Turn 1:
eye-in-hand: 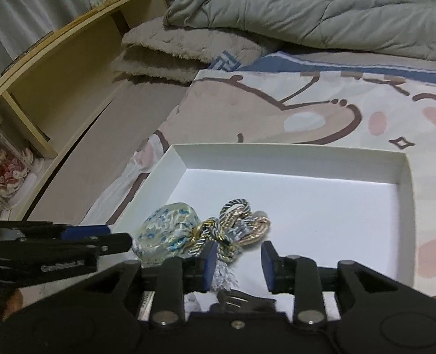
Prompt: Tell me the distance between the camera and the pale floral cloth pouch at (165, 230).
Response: 273mm.

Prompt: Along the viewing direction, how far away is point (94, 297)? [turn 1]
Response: 60mm.

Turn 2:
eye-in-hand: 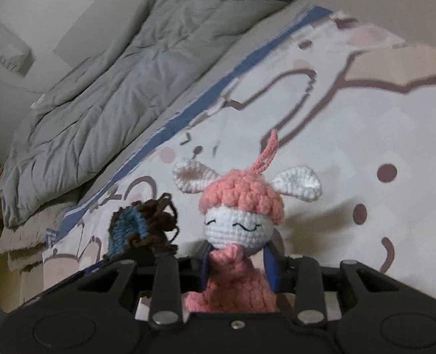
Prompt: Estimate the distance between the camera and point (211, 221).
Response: 129mm.

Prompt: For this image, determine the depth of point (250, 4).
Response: 484mm.

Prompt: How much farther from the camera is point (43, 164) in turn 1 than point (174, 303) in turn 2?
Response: 532mm.

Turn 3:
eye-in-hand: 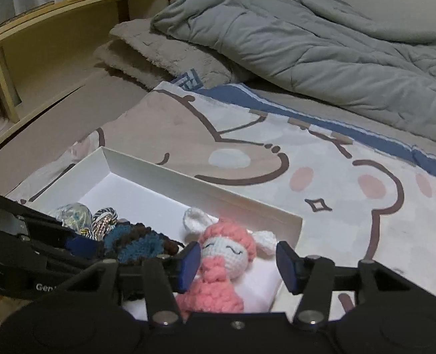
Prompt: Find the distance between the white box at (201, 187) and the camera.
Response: 284mm.

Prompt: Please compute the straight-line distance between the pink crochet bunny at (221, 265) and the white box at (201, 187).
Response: 110mm.

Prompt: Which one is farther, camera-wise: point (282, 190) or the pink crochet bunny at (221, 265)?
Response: Point (282, 190).

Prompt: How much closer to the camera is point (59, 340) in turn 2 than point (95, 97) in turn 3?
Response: 577mm.

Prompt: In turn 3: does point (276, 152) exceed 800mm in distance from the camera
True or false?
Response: False.

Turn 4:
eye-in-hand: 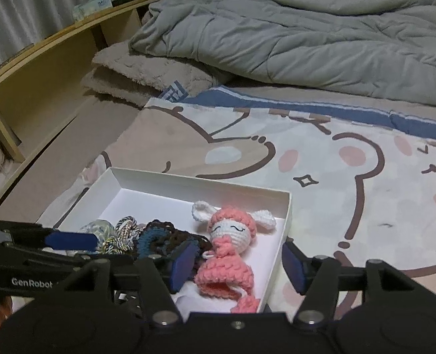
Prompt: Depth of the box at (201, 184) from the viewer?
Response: 333mm.

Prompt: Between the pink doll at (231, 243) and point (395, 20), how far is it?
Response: 846mm.

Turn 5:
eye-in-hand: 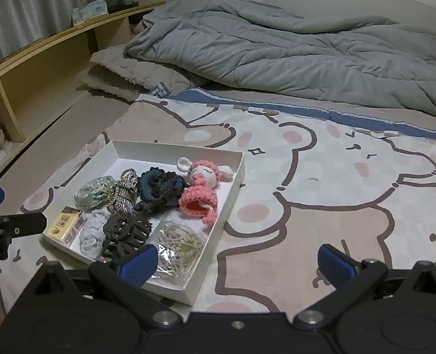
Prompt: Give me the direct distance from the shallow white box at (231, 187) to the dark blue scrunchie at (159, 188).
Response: 111mm.

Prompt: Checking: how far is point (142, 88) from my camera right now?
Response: 775mm.

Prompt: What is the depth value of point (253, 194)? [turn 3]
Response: 320mm.

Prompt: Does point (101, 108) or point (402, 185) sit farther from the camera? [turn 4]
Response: Point (101, 108).

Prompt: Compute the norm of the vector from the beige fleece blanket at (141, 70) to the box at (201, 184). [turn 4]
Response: 467mm.

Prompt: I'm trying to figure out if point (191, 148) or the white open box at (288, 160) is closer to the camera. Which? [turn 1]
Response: The white open box at (288, 160).

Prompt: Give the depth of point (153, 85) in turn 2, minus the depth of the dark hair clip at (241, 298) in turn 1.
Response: 380mm.

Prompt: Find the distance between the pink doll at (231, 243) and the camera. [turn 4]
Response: 244mm.

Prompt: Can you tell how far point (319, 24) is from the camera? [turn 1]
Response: 467mm.

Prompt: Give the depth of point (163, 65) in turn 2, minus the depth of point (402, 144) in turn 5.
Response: 106mm.

